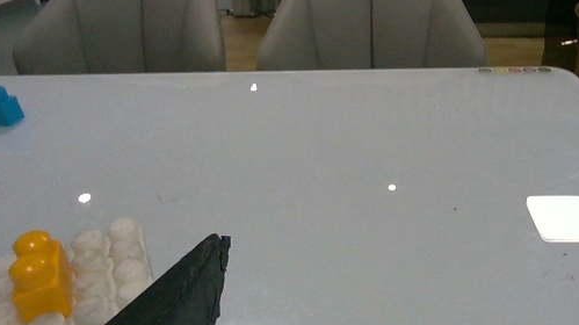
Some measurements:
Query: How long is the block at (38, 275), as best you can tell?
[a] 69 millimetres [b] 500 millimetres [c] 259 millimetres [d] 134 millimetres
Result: a
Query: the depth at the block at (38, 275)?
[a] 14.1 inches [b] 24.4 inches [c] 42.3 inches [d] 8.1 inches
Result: a
